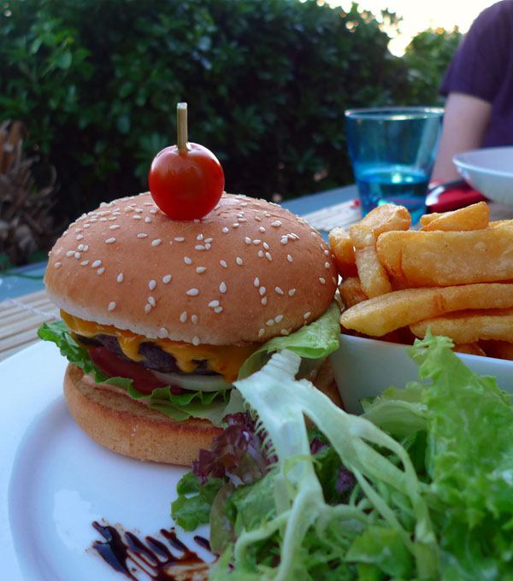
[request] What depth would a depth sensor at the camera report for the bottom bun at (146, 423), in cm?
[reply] Estimated at 37.7cm.
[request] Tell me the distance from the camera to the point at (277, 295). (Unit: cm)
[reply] Around 37.7cm.
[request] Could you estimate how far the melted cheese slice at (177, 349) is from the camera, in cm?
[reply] That's 37.4cm.
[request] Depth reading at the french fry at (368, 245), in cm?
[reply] Roughly 37.5cm from the viewpoint.
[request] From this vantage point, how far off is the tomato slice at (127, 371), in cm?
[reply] I'd estimate 39.4cm.
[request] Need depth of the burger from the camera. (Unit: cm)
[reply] It's 36.3cm away.
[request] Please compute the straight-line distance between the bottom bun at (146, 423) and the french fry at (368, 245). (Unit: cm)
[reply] roughly 11.7cm
